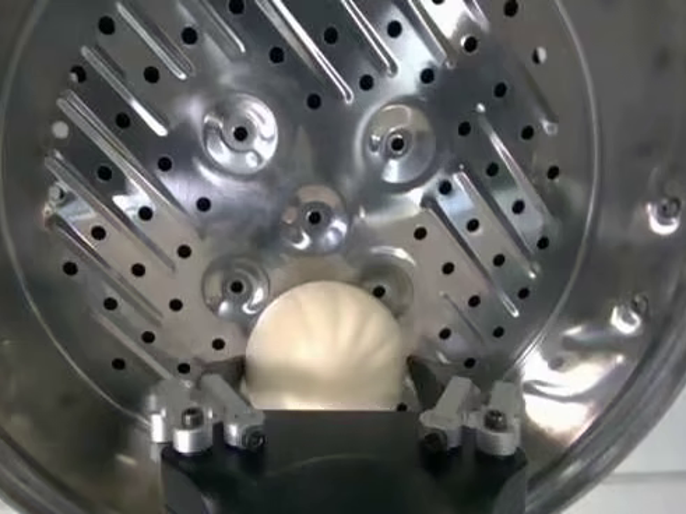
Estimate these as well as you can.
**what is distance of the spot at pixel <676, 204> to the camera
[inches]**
The camera is 7.7 in from the spot at pixel <676, 204>.

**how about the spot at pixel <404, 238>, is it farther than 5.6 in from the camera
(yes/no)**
Yes

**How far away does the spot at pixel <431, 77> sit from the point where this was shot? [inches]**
Close to 8.2 in.

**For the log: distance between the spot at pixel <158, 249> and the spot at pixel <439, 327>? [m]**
0.151 m or so.

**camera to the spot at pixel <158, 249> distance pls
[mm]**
212 mm from the camera.

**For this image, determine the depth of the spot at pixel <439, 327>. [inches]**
Approximately 9.9 in.

